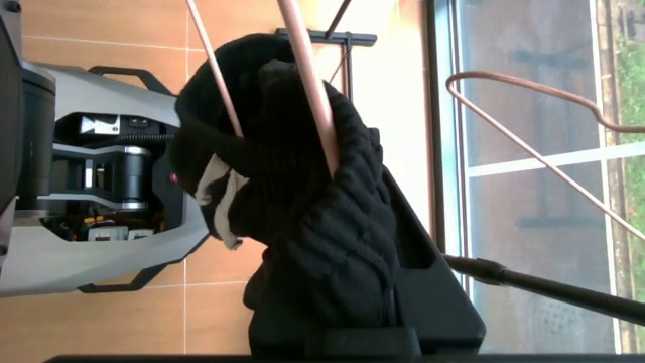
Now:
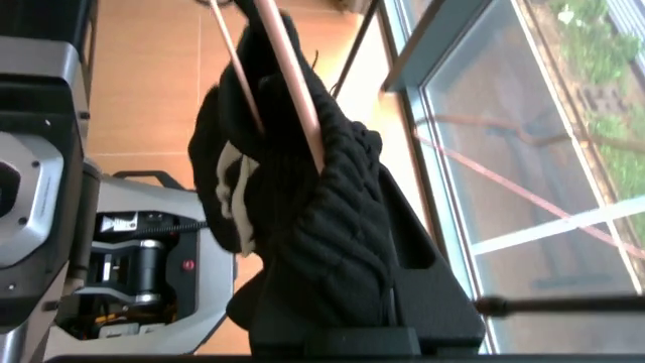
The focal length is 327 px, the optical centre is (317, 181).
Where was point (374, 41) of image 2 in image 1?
out of view
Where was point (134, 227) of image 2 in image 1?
[117, 131]
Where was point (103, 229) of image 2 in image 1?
[83, 130]
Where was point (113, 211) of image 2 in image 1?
[92, 112]
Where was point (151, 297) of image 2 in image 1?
[138, 205]
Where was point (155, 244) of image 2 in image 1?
[141, 151]
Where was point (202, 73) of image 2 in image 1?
out of view
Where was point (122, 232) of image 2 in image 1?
[104, 135]
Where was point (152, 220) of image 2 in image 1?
[136, 125]
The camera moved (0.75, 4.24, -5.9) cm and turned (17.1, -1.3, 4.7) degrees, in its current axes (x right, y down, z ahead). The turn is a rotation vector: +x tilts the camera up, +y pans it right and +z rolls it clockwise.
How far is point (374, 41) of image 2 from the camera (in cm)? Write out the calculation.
Match in image 1: out of view, so can't triangulate
Estimated depth ≈ 164.2 cm
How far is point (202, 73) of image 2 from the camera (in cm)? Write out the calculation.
Match in image 1: out of view, so can't triangulate
Estimated depth ≈ 133.0 cm
